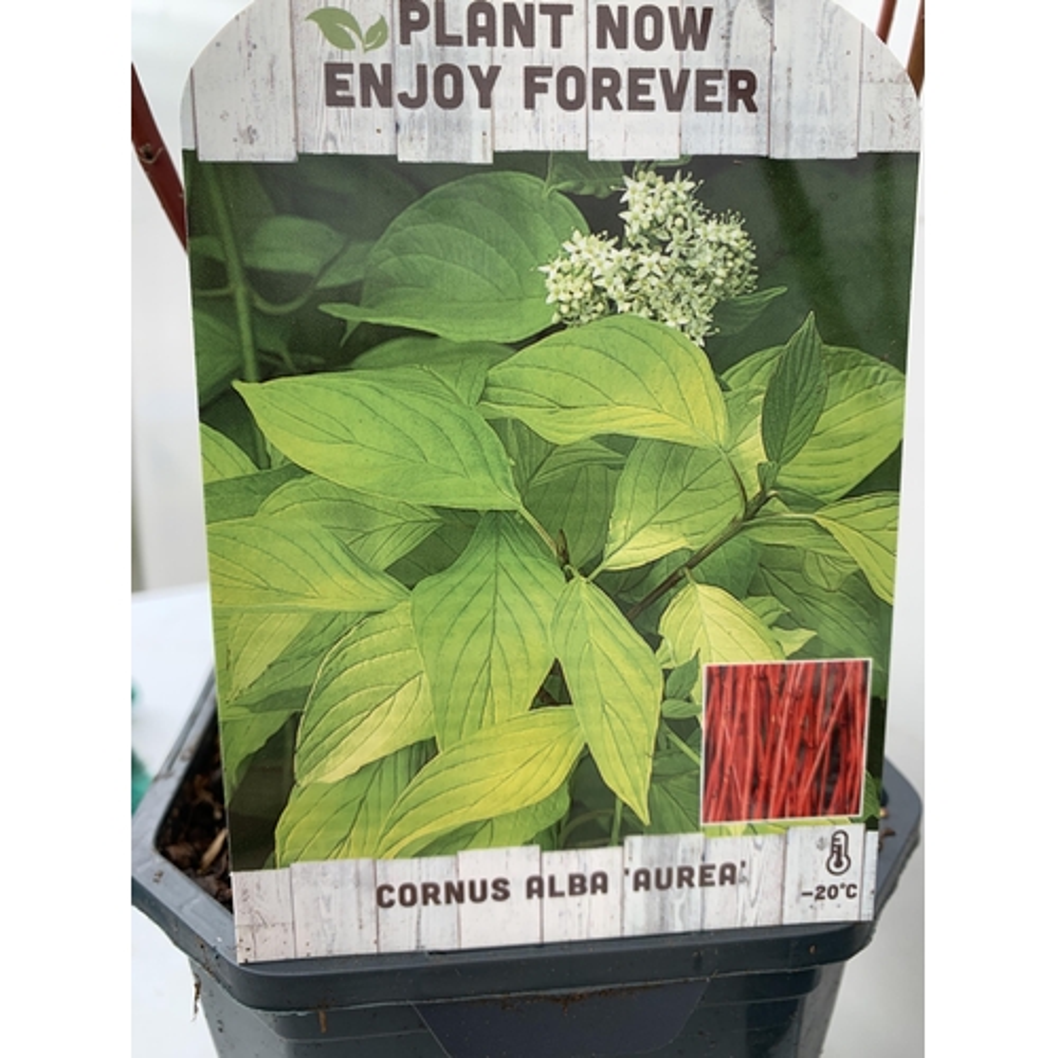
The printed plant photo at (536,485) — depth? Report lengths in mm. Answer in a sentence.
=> The distance from the camera to the printed plant photo at (536,485) is 269 mm.
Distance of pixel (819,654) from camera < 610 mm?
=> yep
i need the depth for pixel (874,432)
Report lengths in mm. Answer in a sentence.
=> Looking through the camera, pixel (874,432) is about 272 mm away.
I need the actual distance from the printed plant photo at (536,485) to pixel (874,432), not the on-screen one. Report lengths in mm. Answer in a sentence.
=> Taking depth into account, the printed plant photo at (536,485) and pixel (874,432) are 61 mm apart.
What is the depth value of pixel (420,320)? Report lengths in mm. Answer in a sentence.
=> In camera coordinates, pixel (420,320) has a depth of 259 mm.
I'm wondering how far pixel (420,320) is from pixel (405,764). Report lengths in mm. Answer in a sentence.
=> distance from pixel (405,764) to pixel (420,320) is roughly 79 mm
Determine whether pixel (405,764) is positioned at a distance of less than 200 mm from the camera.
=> nope
